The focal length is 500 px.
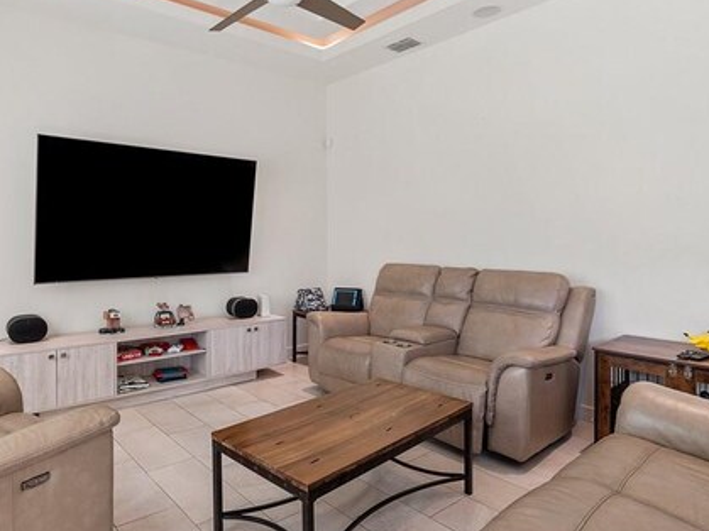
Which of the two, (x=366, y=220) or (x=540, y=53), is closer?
(x=540, y=53)

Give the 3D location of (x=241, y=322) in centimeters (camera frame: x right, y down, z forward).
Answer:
(-99, 49, 419)

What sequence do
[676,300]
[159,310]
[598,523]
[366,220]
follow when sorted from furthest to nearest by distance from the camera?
[366,220] → [159,310] → [676,300] → [598,523]

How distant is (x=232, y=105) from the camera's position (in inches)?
175

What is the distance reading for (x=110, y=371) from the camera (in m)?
3.36

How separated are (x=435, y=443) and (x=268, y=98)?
3.38 metres

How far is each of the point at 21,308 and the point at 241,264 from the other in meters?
1.80

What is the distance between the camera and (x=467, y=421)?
250cm

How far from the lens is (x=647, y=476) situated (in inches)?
71.1

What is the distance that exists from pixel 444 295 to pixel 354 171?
1.74 m

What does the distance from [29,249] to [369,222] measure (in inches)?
117

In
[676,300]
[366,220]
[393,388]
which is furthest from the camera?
[366,220]

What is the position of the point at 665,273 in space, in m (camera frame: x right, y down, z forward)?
(1.86, 0.04, 3.34)

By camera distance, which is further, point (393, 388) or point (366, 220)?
point (366, 220)

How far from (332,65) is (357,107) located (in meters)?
0.50

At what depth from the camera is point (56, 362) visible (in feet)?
10.2

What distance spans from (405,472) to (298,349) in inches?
97.9

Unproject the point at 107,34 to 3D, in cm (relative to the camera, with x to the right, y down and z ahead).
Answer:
(-192, -180, 362)

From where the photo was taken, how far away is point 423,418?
230 centimetres

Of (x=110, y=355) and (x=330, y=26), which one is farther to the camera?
(x=330, y=26)

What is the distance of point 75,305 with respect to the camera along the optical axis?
3.54 metres

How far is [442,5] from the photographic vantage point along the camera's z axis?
11.9ft

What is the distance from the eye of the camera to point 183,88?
13.5 feet
